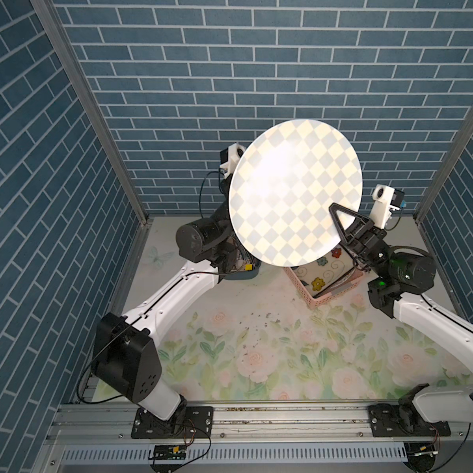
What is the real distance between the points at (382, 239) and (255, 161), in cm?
27.1
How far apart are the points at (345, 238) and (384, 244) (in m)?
0.091
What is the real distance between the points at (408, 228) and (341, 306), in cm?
49.8
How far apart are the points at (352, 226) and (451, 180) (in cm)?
75.4
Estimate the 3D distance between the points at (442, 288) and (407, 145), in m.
0.521
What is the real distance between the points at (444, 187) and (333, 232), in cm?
80.3
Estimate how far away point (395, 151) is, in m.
1.038
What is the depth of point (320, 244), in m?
0.548
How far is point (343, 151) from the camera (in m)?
0.502
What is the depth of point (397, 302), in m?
0.567
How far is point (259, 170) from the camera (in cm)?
44.1
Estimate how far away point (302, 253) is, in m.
0.544
